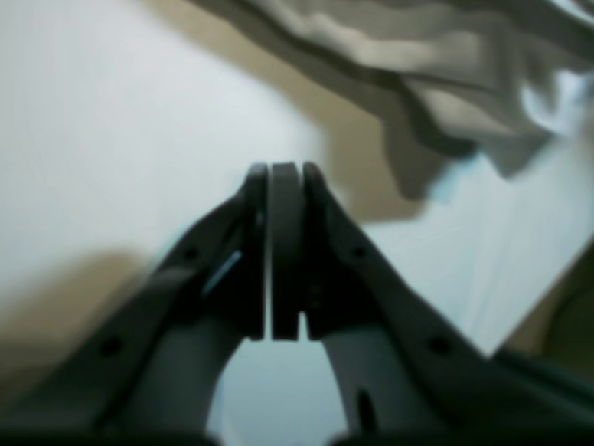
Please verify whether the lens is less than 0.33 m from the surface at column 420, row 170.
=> Yes
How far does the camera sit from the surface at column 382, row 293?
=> It's roughly 7.4 cm from the lens.
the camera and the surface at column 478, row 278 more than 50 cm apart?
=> No
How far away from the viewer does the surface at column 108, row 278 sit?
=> The depth is 13.6 cm.
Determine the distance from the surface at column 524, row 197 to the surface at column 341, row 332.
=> It comes to 16.6 cm.
